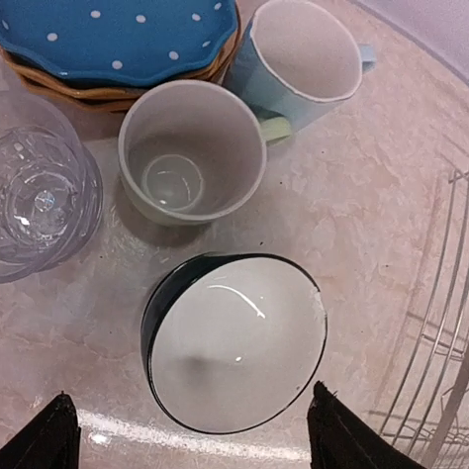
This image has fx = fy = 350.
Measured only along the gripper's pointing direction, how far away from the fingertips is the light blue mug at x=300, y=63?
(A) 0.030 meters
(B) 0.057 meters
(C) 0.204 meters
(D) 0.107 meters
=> C
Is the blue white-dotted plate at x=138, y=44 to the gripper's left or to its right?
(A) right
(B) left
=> B
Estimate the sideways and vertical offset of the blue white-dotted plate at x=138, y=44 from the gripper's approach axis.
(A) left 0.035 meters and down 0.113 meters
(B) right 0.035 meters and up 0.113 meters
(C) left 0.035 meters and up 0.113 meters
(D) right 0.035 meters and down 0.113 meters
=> C
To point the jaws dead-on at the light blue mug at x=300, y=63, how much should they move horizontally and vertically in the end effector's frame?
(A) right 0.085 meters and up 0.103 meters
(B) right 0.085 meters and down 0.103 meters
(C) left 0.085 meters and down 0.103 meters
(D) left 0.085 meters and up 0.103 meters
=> A
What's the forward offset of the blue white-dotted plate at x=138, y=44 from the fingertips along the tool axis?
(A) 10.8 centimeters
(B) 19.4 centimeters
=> B
